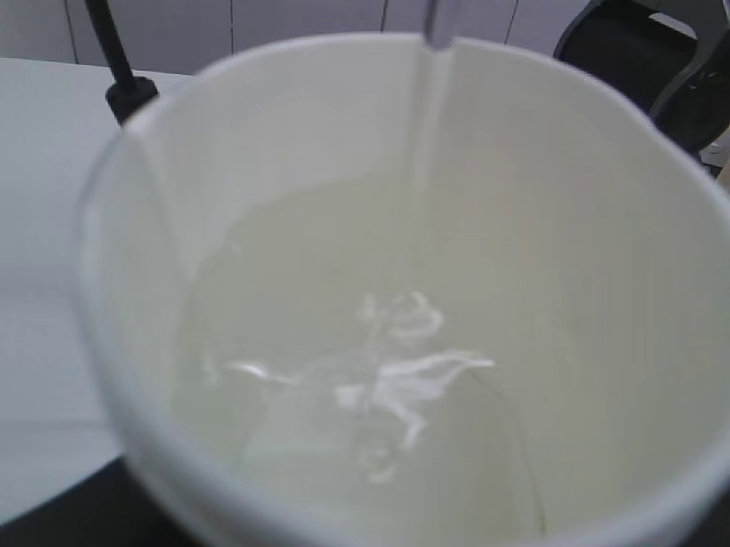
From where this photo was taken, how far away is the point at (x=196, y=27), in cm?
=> 122.0 cm
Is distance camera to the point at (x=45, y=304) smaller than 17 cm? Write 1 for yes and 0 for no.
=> 0
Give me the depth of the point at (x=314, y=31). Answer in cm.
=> 124.6 cm
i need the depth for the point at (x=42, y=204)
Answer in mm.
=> 420 mm
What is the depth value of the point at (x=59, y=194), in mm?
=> 432 mm
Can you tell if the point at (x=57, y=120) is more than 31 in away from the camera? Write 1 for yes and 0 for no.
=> 0
